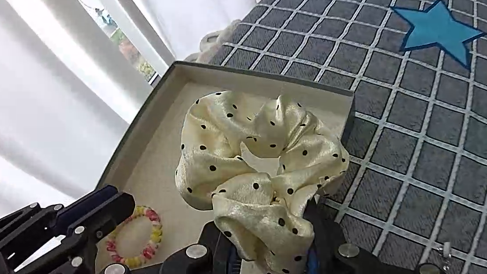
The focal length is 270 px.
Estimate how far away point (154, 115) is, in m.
0.284
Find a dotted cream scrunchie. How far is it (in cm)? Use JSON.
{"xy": [259, 209], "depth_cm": 9.3}
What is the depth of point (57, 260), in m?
0.100
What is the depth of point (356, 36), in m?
0.291
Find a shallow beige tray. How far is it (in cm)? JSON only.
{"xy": [141, 168], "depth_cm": 27.5}
